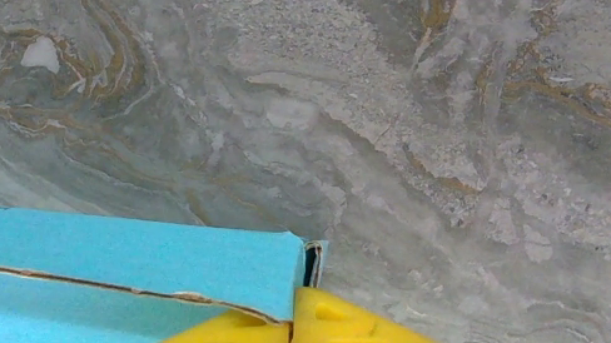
### Please report the left/right offset of the box at (70,277) from the gripper.
A: right: 0.043 meters
B: left: 0.043 meters
B

### how much up/down does the arm need to go, in the end effector's frame, to face the box at (70,277) straight on
up: 0.006 meters

